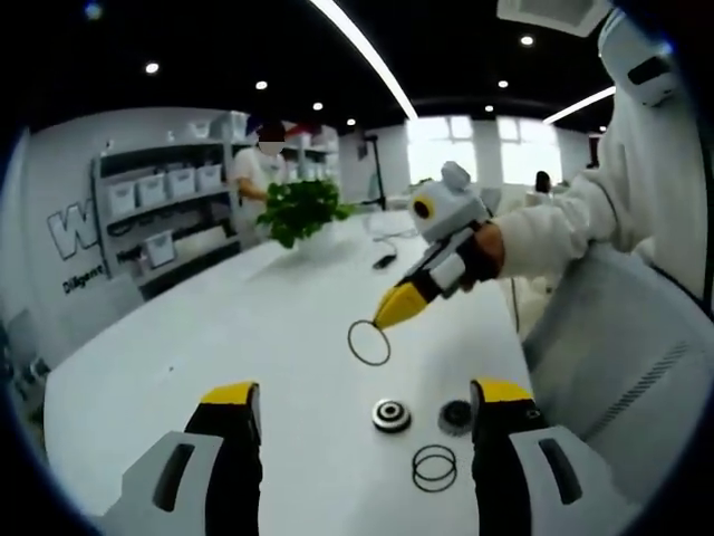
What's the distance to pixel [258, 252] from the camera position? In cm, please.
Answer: 112.0 centimetres
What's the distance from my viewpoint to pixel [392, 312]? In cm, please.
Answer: 20.7 centimetres
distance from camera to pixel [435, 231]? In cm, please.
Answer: 25.8 centimetres
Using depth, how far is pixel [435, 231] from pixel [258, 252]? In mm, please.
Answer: 1057 millimetres
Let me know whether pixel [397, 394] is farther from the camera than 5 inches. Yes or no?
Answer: yes
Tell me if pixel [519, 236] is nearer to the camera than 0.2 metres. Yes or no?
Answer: no
